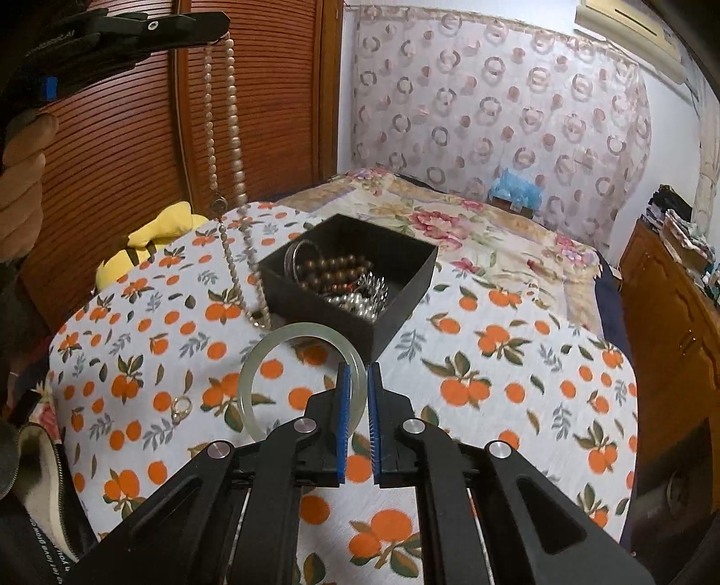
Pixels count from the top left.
The spot at <352, 209> has a depth from the camera of 110.5 cm.
Seen from the camera, the spot at <375, 81> lies at a depth of 164.6 cm.
Between the spot at <375, 81> and the spot at <352, 209>, the distance is 144.8 cm.
The 3D distance between the spot at <440, 392> and the spot at <275, 244> comes to 28.8 cm.
The spot at <126, 292> sits deeper in the scene than the spot at <575, 333>, by 4.0 cm.
